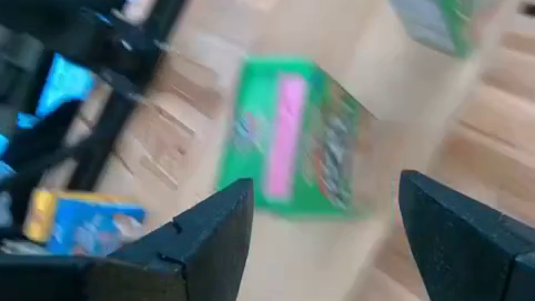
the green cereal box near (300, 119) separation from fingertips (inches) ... 2.3
